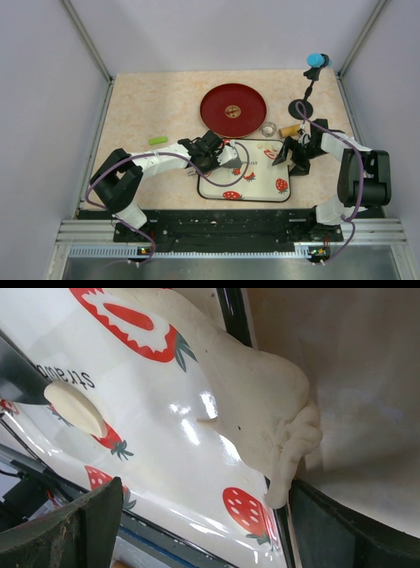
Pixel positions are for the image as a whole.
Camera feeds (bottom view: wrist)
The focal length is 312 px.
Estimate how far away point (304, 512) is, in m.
0.125
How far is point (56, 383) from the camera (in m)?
0.213
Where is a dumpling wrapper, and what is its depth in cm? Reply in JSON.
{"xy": [76, 407], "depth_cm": 21.7}
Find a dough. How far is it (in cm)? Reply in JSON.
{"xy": [254, 405], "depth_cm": 9.5}
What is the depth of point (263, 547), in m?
0.214
